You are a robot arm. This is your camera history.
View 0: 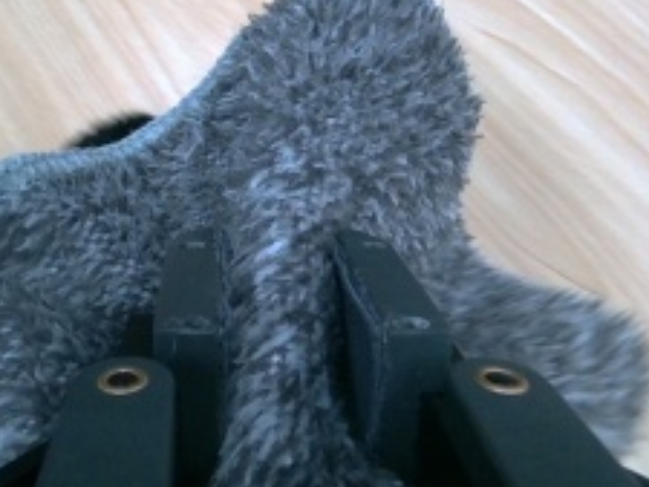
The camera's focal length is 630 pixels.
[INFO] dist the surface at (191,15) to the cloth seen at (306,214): 7.8 inches
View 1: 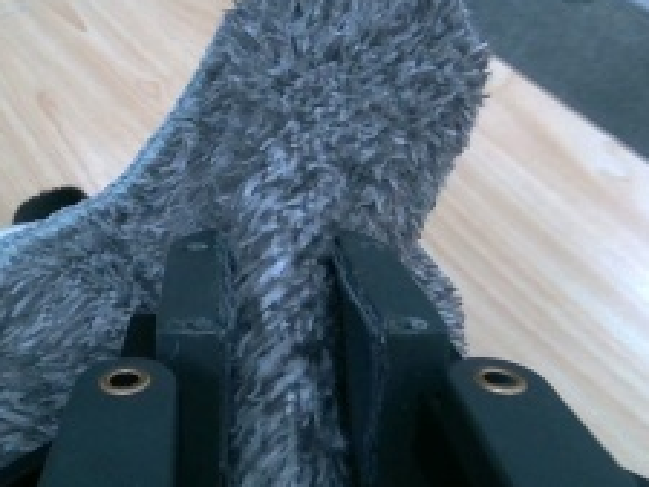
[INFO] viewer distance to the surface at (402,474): 3.2 inches
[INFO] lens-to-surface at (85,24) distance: 15.9 inches
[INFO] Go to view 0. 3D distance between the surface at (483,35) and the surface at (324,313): 8.2 inches
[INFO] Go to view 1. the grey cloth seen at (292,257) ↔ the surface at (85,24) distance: 14.9 inches
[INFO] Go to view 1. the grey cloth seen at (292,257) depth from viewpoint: 3.8 inches
